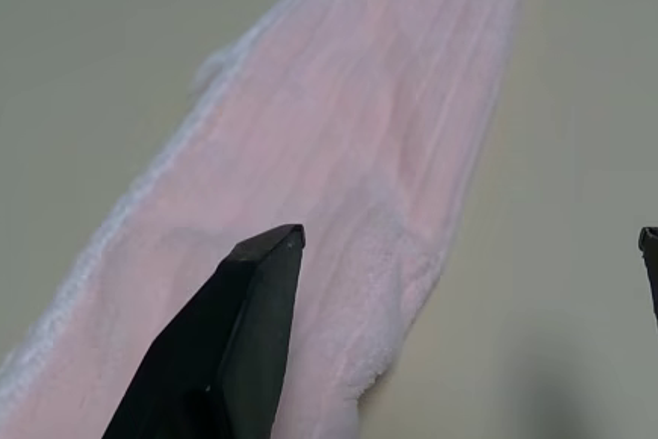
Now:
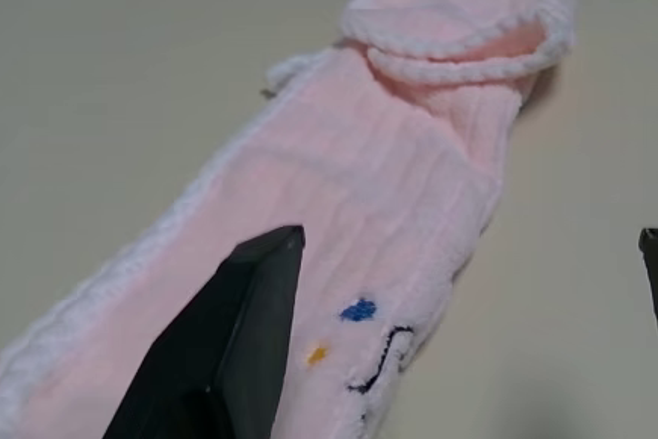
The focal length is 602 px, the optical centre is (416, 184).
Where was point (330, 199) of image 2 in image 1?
hidden
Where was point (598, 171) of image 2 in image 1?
[585, 161]
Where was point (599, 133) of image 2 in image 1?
[581, 109]
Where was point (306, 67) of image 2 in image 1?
[236, 59]
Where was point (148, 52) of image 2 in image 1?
[50, 49]
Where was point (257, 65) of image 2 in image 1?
[181, 56]
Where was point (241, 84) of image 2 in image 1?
[164, 83]
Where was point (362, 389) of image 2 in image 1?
out of view
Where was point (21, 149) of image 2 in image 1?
out of view
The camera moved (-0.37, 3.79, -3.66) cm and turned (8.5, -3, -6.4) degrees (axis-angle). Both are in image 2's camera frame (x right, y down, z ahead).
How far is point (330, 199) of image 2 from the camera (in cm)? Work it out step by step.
In image 1: hidden, so can't triangulate
Depth: about 22.6 cm
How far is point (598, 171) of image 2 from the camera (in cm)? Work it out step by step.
In image 1: (585, 161)
Lens distortion: small
Without the rotation = (585, 161) rotated by (-8.5, 3, 6.4) degrees = (617, 272)
Disparity in y = 272 - 171 = 101 px
Pixels from centre = 272 - 184 = 88 px
Depth = (focal length * move down - pixels from centre * move ahead) / disparity = (602 * 3.79 - 88 * (-3.66)) / 101 = (2281.58 - (-322.08)) / 101 = 2603.66 / 101 = 25.8 cm
